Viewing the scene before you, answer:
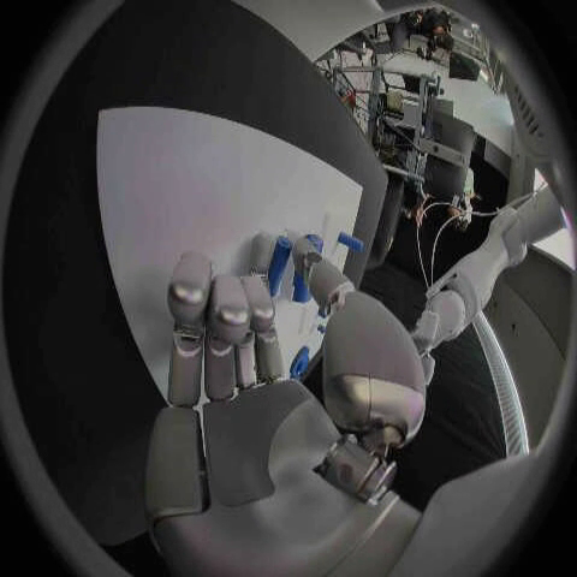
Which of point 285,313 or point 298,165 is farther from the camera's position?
point 285,313

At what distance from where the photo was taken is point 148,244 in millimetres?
71

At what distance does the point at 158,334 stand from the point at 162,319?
11 millimetres

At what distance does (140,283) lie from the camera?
0.073 metres

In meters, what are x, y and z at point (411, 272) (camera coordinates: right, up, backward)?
(2.649, 0.255, -2.720)

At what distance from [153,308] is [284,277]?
134 millimetres

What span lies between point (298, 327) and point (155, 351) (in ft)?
0.730

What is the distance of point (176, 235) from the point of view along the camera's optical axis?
8.3 cm

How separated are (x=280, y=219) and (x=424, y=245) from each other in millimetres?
3623

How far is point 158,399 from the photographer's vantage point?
0.106m

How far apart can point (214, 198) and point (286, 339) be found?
0.679ft

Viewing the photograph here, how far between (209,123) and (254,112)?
0.118 feet

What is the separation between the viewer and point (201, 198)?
0.284 ft

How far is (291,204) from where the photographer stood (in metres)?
0.150

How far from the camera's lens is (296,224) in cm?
16.7

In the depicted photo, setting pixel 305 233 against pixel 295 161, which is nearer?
pixel 295 161

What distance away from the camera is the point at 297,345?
1.012 ft

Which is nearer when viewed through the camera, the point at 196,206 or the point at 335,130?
the point at 196,206

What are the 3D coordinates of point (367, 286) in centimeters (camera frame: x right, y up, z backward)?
(108.1, 0.9, -193.2)

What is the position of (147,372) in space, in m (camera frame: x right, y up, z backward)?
(-0.109, -0.054, -0.093)

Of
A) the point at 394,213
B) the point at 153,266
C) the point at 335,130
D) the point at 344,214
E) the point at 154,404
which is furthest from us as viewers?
the point at 394,213

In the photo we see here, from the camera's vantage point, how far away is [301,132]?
125mm

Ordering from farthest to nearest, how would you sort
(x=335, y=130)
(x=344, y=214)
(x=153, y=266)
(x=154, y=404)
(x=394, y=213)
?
(x=394, y=213) → (x=344, y=214) → (x=335, y=130) → (x=154, y=404) → (x=153, y=266)
